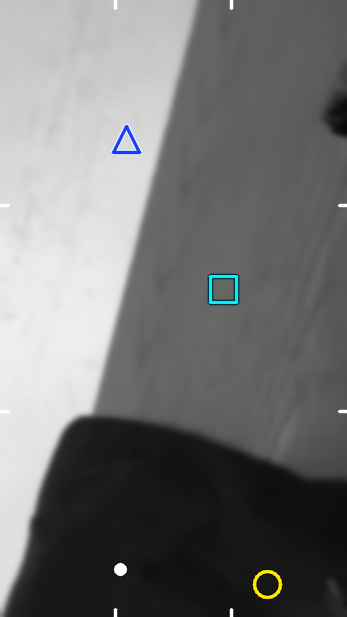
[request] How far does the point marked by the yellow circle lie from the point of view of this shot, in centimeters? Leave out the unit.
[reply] 22.1
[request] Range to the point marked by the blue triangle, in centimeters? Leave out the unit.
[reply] 62.6
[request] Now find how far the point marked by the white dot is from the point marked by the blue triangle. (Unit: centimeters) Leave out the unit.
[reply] 51.2
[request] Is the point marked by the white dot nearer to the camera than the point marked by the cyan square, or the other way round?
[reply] point marked by the white dot
